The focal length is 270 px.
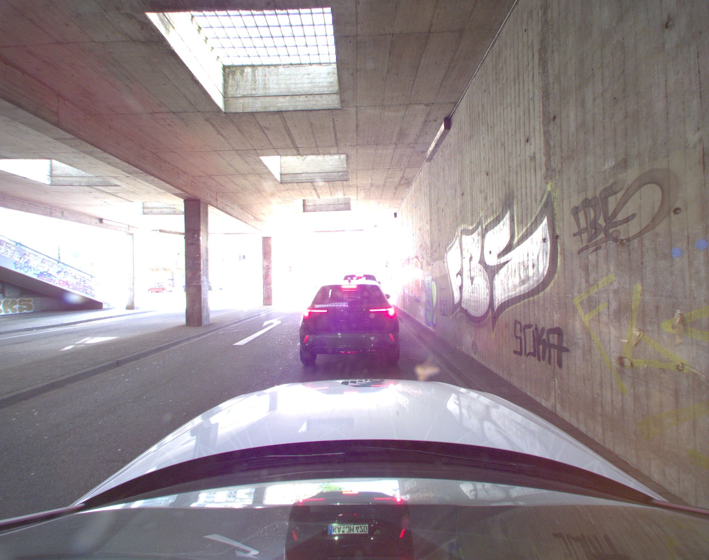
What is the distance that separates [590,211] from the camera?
7.60 ft

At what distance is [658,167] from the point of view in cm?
179

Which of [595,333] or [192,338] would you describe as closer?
[595,333]

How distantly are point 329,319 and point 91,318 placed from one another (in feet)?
47.0

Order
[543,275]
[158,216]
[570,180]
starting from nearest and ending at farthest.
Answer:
[570,180], [543,275], [158,216]

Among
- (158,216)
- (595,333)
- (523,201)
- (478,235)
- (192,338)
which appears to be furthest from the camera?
(158,216)

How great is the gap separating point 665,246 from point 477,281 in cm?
279

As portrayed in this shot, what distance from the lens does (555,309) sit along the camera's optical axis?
278 cm

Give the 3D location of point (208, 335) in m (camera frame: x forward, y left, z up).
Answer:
(7.44, 4.24, -1.59)

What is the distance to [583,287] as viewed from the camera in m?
2.41

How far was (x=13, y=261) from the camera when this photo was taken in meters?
11.5

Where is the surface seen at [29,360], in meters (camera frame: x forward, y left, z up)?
(5.30, 6.59, -1.63)

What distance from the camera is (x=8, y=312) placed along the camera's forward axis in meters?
12.7

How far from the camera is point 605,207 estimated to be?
2192 millimetres

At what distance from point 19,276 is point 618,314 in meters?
20.2

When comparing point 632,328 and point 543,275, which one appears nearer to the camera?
point 632,328

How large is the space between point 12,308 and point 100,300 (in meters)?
3.12

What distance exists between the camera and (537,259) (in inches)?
119

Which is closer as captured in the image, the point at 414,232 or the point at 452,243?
the point at 452,243

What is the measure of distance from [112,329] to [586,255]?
490 inches

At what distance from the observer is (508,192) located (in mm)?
3580

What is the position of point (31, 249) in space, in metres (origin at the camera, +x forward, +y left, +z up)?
(12.33, 15.24, 1.35)

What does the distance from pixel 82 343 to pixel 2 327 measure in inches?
271
